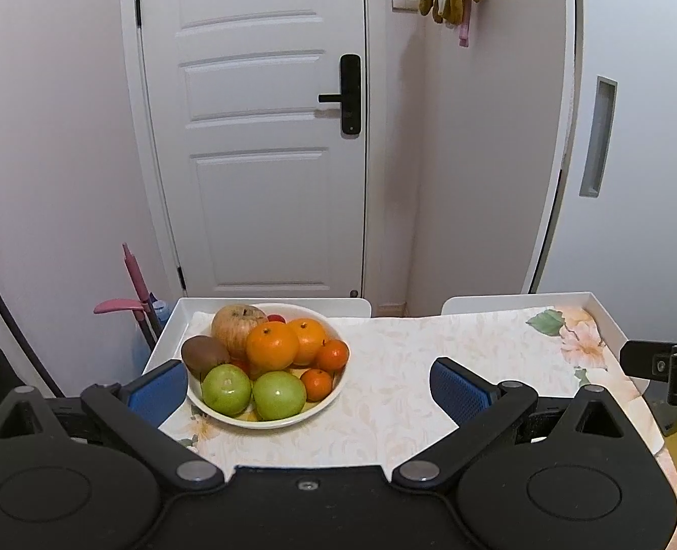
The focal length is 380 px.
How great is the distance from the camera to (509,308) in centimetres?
53.7

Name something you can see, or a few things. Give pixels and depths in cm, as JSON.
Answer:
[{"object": "brownish apple", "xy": [238, 324], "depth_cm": 42.1}, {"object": "white bowl", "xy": [332, 395], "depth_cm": 38.1}, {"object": "white door", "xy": [258, 129], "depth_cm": 121.0}, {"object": "kiwi", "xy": [204, 354], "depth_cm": 38.9}]

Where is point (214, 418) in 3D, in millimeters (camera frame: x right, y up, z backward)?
(-136, -160, -382)

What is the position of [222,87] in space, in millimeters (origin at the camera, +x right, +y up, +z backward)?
(-382, 638, -1120)

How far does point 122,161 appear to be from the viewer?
1.083 metres

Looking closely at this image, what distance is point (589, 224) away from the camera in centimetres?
55.1

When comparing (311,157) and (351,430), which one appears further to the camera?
(311,157)

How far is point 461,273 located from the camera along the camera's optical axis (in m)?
0.946

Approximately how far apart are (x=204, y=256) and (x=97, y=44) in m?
0.930

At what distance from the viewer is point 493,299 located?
529mm

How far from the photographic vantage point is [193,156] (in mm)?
1244

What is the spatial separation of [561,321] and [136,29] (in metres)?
1.448

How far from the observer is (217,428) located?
372 millimetres

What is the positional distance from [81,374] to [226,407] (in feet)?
2.556

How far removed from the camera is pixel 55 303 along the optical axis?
2.473 ft

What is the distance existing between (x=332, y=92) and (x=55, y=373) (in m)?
1.179

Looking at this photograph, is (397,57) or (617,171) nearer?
(617,171)

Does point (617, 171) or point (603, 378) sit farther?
point (617, 171)
